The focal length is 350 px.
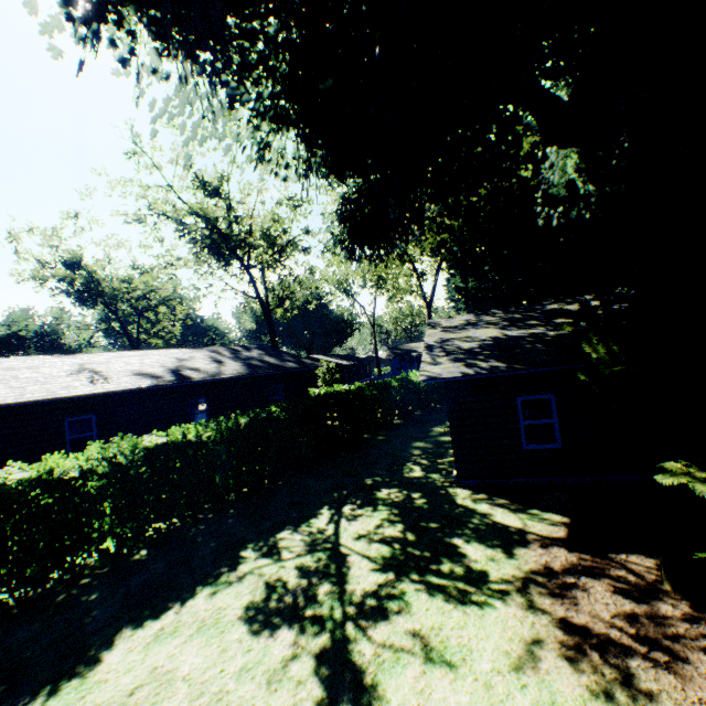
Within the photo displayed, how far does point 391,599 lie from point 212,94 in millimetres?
10982

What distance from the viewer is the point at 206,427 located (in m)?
12.2

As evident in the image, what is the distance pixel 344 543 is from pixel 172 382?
39.5ft

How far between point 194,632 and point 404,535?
471 cm

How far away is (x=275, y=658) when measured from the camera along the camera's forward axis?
5.38 metres

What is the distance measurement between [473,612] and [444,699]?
1.63 m

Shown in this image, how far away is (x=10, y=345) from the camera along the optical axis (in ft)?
207

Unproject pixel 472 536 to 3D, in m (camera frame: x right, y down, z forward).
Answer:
(2.76, 4.24, 8.14)

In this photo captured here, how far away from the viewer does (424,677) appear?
4.73 m

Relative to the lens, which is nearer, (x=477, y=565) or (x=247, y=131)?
(x=477, y=565)

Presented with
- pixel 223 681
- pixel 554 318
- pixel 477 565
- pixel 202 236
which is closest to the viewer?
pixel 223 681

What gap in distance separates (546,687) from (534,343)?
8573 millimetres

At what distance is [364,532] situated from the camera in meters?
9.02

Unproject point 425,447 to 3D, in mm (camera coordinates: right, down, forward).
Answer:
(3393, 4429, 16578)

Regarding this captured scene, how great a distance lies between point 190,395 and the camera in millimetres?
18375

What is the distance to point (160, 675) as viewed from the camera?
17.5 feet

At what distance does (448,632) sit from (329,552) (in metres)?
3.49

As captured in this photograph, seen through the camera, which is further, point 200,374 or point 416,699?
point 200,374

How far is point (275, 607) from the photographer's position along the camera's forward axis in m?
6.55

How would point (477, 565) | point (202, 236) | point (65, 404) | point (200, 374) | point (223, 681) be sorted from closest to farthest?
point (223, 681)
point (477, 565)
point (65, 404)
point (200, 374)
point (202, 236)

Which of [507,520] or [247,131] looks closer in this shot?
[247,131]

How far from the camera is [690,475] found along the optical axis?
164 inches

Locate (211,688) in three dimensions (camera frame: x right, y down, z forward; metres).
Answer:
(-2.00, 4.74, 4.98)
